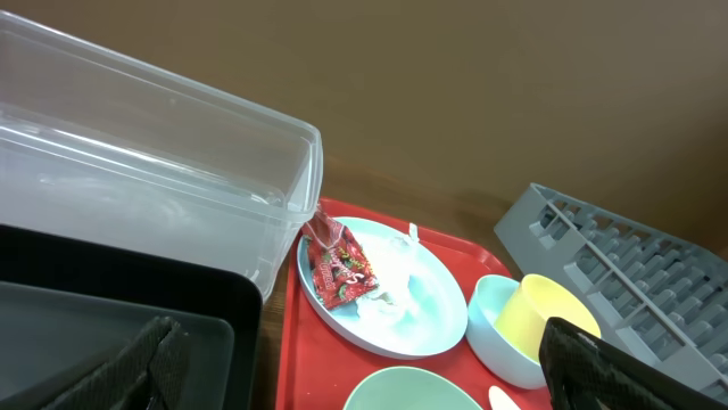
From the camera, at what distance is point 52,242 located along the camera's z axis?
0.239m

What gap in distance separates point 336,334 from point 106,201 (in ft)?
0.651

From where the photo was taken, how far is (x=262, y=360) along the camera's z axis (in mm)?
270

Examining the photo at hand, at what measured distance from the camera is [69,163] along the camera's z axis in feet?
0.734

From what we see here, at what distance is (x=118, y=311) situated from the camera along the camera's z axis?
0.832 ft

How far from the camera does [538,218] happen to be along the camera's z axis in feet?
1.841

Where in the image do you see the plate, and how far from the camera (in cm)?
(432, 313), 38.0 cm

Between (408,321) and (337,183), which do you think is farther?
(337,183)

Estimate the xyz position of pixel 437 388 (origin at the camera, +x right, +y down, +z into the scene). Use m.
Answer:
(0.051, 0.129, 0.259)

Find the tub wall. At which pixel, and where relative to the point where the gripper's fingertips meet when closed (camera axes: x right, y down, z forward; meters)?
[284, 181], offset (-0.092, -0.062, 0.336)

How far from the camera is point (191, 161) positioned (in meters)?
0.411

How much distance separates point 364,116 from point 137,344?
55.3cm

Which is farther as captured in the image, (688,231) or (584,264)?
(688,231)

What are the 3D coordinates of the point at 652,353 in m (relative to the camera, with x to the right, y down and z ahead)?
(0.297, 0.152, 0.377)

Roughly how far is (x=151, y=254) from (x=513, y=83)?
22.10 inches

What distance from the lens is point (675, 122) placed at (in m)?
0.656

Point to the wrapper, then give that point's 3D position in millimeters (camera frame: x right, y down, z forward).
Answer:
(340, 268), at (-23, 58, 347)

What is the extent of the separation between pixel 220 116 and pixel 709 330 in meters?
0.730

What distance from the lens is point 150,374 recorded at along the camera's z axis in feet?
0.261

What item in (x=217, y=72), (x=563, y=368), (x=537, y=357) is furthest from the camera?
(x=217, y=72)
